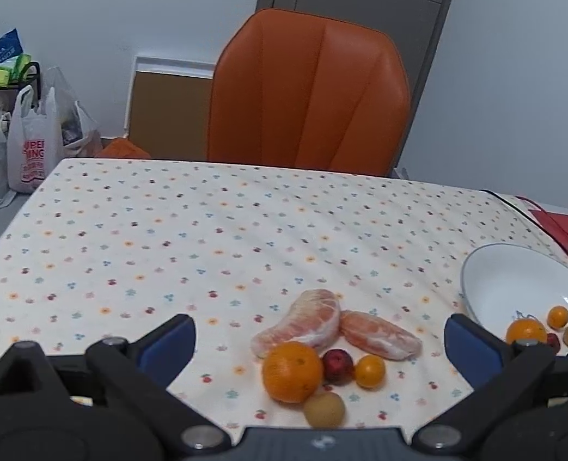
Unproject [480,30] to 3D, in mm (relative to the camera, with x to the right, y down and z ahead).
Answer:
(809, -847, 1405)

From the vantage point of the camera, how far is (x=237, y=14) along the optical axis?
63.39 inches

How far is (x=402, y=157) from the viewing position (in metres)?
2.088

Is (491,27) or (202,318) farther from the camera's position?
(491,27)

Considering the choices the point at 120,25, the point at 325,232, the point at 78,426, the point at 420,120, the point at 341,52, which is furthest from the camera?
the point at 420,120

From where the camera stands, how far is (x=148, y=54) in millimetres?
1653

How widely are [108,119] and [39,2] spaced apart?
2.303 ft

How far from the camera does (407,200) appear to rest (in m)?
0.534

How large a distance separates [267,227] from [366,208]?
142 mm

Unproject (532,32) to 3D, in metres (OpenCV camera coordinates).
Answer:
(0.862, -0.703, 1.105)

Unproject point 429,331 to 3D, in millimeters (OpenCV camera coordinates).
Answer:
(130, 93, 342)

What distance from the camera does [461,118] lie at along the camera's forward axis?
5.149 ft

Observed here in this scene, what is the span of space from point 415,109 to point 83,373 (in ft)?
6.898

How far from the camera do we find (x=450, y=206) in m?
0.547

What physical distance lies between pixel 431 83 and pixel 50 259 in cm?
190.4

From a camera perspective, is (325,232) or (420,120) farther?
(420,120)

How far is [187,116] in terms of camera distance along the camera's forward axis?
169.9 cm

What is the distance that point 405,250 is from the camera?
1.452ft

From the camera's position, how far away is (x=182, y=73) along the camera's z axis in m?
1.612

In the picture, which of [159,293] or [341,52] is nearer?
[159,293]

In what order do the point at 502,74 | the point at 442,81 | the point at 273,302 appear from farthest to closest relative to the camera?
the point at 442,81
the point at 502,74
the point at 273,302

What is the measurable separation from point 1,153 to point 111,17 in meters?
0.761

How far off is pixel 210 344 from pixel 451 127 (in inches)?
65.21
